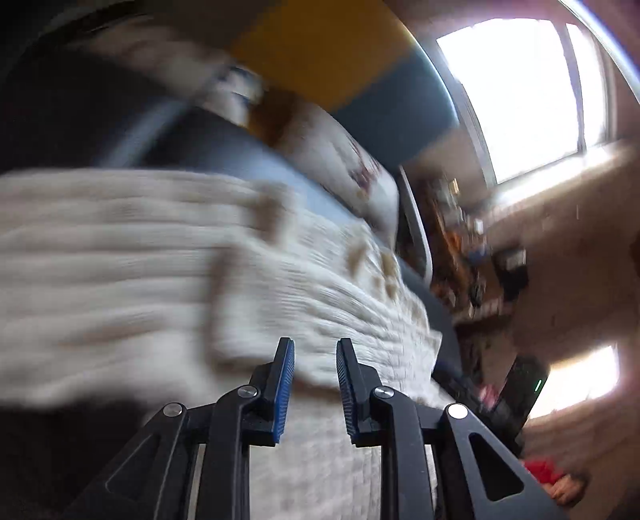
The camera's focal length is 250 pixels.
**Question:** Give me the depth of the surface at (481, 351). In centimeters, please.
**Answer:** 232.4 centimeters

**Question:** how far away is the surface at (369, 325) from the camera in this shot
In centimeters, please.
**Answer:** 26.9 centimeters

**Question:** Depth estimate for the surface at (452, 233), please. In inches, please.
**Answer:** 48.9 inches

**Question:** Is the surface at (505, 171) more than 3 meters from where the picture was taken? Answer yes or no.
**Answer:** no

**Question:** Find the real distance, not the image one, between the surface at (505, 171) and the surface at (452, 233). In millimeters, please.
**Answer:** 741 millimeters

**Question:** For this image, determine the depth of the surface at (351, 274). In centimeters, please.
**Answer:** 27.3 centimeters

